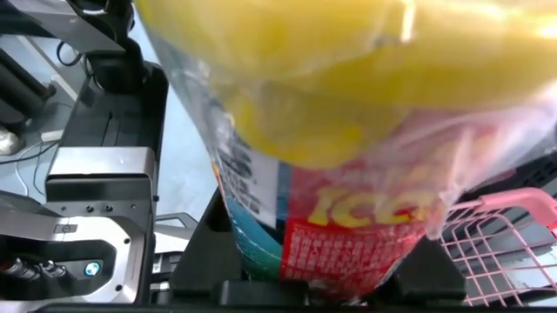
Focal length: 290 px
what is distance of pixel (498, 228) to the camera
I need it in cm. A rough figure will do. 38 cm
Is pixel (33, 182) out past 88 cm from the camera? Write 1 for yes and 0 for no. 1
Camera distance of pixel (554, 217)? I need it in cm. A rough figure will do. 31 cm
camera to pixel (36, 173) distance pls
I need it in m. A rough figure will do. 1.35 m
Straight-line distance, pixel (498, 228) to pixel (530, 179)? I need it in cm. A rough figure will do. 8 cm
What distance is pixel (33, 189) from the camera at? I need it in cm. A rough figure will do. 130 cm
